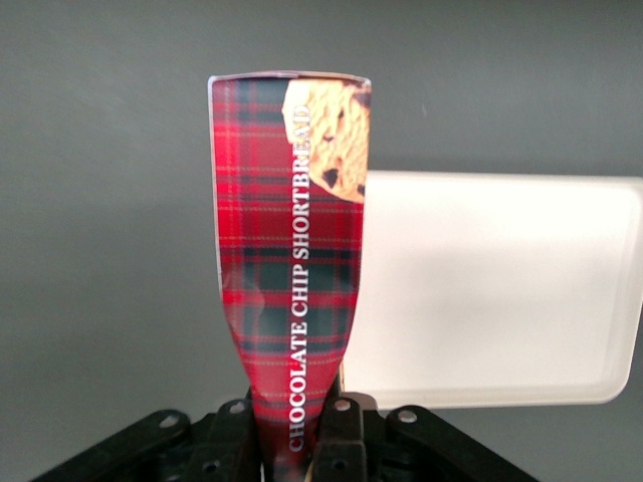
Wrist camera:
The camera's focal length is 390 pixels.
> is the tray near x=503, y=291 more distant from the lens than the red cookie box near x=291, y=251
Yes
> What's the depth of pixel x=421, y=150 in this frame in cm?
37.6 cm
> What's the range from the camera to pixel x=311, y=158 in cm?
10.2 cm
> how much deeper in the frame is pixel x=137, y=21 than pixel x=311, y=364
Report lengths in cm.
24.0 cm
> Any idea how far pixel x=185, y=136 is from the tray near x=503, y=291 in cm?
36.9 cm
